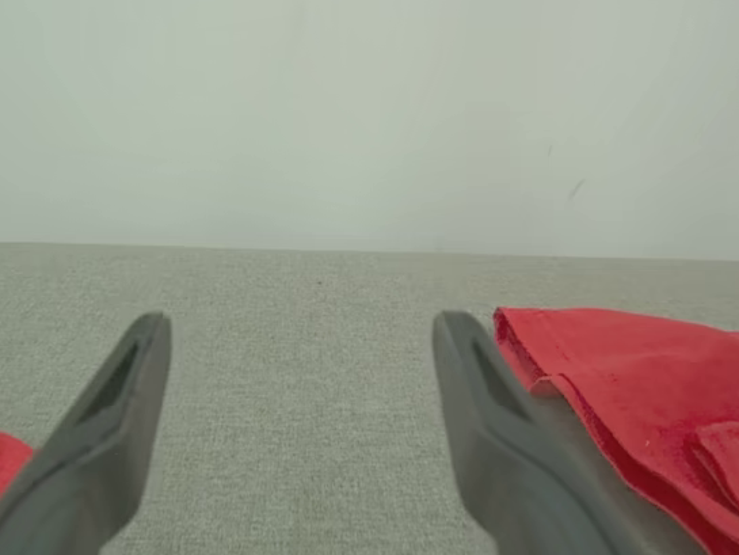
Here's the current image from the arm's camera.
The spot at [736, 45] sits 22.8 in from the camera.
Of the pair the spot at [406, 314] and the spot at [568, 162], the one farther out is the spot at [568, 162].
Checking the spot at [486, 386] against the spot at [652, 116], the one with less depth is the spot at [486, 386].
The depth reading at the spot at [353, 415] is 10.9 in.
